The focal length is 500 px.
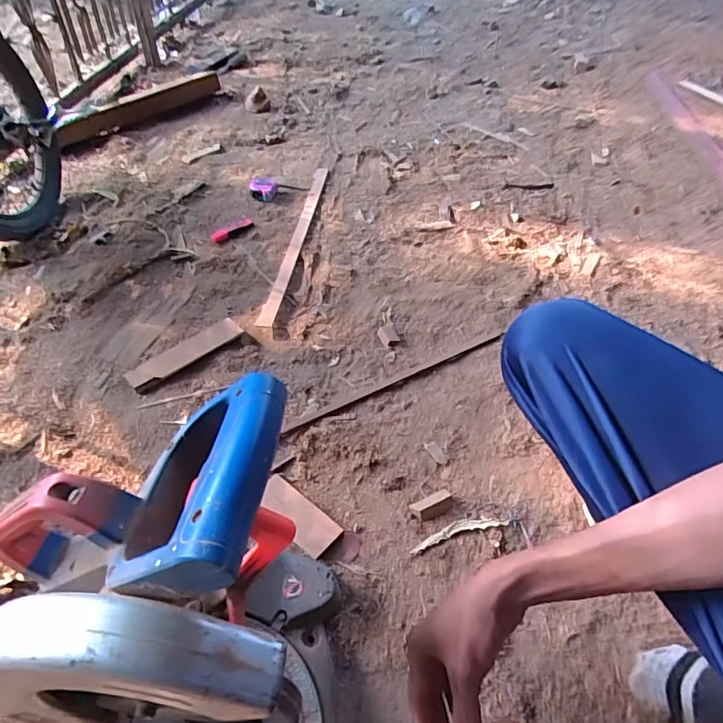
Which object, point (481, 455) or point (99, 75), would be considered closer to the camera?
point (481, 455)

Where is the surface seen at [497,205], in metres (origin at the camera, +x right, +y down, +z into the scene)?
(0.329, -0.378, 1.229)

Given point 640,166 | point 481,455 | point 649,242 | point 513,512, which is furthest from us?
point 640,166

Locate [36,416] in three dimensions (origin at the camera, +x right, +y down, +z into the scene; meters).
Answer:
(-0.494, 0.084, 0.730)

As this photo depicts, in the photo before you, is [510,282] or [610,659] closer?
[610,659]

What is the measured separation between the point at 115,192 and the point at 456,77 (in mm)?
1292

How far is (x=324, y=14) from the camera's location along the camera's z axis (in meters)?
2.236

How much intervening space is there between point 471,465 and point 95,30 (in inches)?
70.55

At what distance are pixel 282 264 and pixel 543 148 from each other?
36.58 inches

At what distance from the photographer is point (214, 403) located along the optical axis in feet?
1.151

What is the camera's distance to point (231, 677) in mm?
259

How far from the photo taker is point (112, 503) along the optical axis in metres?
0.308

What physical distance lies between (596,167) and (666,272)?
0.461 meters

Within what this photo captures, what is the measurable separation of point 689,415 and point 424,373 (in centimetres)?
44.6

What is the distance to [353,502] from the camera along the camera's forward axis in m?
0.670

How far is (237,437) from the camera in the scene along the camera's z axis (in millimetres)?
294

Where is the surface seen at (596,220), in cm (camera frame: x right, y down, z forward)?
(56.4, -33.8, 122.6)

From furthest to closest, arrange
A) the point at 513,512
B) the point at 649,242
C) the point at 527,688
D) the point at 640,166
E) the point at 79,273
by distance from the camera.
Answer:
1. the point at 640,166
2. the point at 649,242
3. the point at 79,273
4. the point at 513,512
5. the point at 527,688

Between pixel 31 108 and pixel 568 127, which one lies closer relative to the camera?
pixel 31 108

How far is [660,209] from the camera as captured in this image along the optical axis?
4.111 feet

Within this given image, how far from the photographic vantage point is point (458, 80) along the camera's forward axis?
1810 millimetres

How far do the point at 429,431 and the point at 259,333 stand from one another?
344 millimetres

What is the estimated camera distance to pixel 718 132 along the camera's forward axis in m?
1.531
